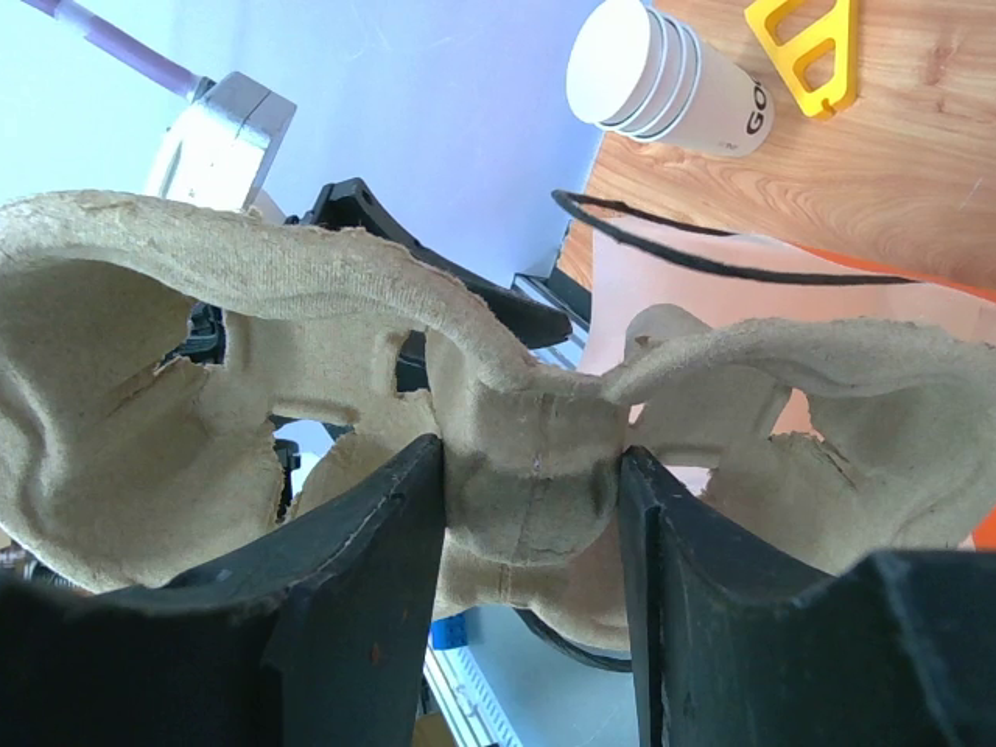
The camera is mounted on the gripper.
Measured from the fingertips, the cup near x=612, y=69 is 39.5 cm away.
